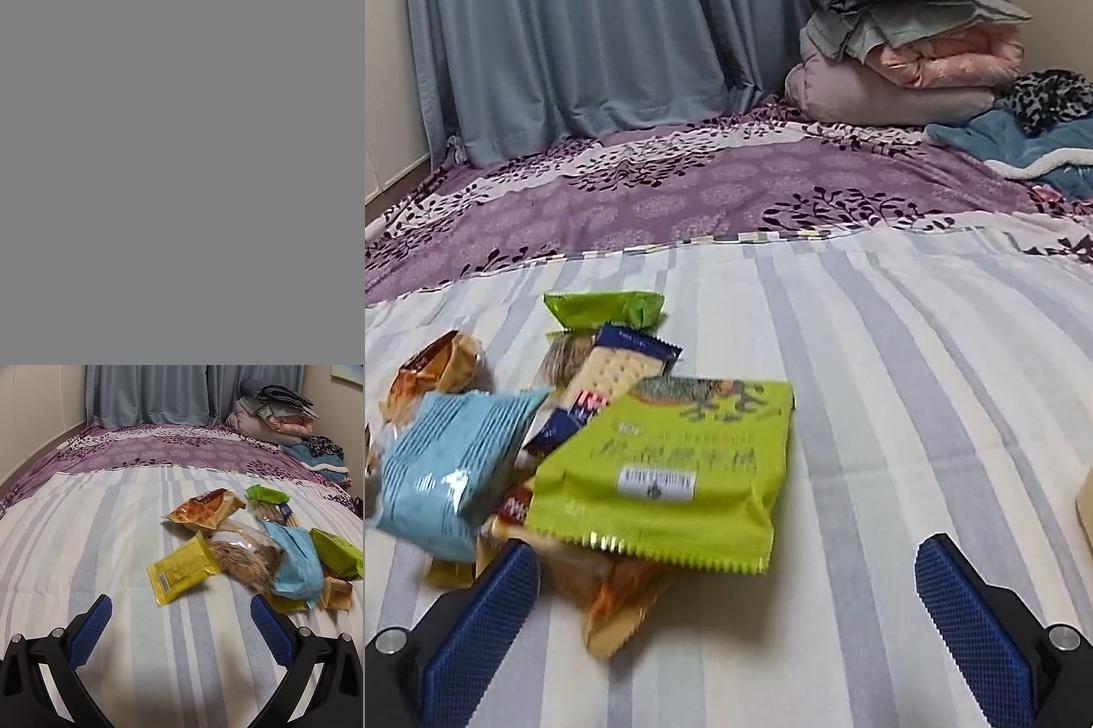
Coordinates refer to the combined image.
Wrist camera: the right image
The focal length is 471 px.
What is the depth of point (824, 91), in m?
1.045
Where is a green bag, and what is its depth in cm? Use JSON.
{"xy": [675, 473], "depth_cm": 16.0}
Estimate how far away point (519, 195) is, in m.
0.910
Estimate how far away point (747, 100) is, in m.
1.197
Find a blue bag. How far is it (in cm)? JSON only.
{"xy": [454, 461], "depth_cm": 19.0}
